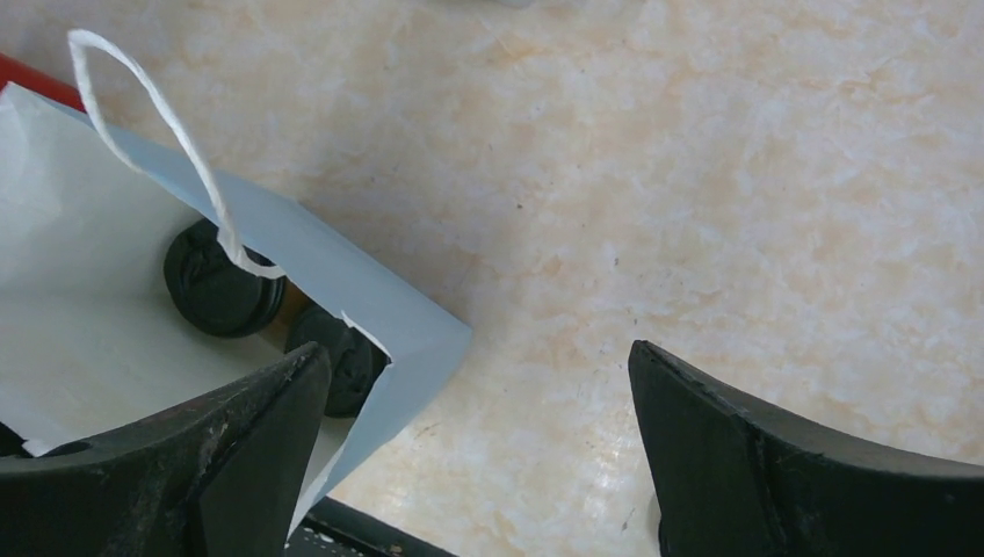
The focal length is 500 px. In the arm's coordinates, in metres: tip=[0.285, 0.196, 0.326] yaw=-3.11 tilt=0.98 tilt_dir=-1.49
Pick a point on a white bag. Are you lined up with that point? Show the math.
White bag: at (93, 215)
Where the gripper would land if lowered vertically: (510, 341)
Gap right in the picture ~ -0.233 m
Gap up in the picture ~ 0.073 m
Picture right, in the arm's axes = (cos(yaw), sin(yaw)) = (cos(-3.11), sin(-3.11)) = (-1.000, -0.032)
Picture up, in the arm's axes = (-sin(yaw), cos(yaw)) = (0.032, -1.000)
Move = gap right * picture right + gap up * picture up = -0.233 * (-1.000, -0.032) + 0.073 * (0.032, -1.000) = (0.235, -0.066) m
Goal = tip + move = (0.285, 0.196) + (0.235, -0.066) = (0.520, 0.130) m
Length of the move = sqrt(0.235**2 + (-0.066)**2) = 0.244 m
Lined up (within 0.02 m)? 0.244 >= 0.02, so no
